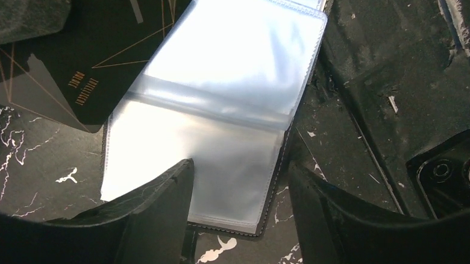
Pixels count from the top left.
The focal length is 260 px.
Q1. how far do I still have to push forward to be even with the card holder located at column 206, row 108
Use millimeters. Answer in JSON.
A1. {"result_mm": 17}

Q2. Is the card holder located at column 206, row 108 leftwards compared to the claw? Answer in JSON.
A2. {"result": true}

